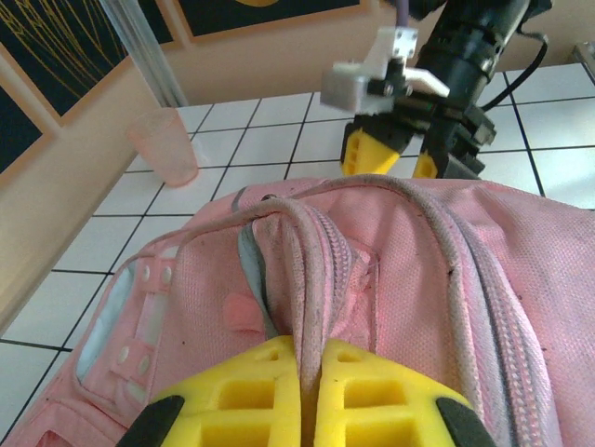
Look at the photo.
The range offset of the spot at [261, 156] beyond the spot at [26, 409] is 19.3 cm.
The range from the camera to the spot at [505, 58] is 58.3 cm.
The estimated depth of the spot at [460, 96] from the camera is 27.2 cm.
The spot at [212, 180] appears at a camera distance of 54.5 cm.
